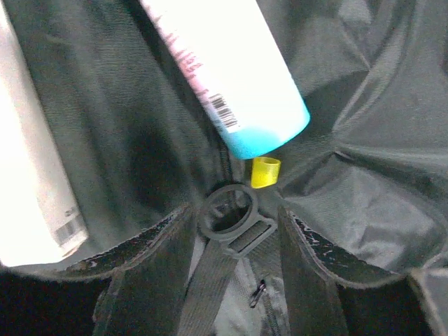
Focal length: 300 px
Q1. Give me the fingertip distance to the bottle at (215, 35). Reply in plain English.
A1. The distance from the fingertips to the bottle at (215, 35) is 7.8 cm.

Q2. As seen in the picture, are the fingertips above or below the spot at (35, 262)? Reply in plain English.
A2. In the picture, the fingertips are above the spot at (35, 262).

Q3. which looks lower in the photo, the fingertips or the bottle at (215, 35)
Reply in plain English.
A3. The fingertips are lower in the photo.

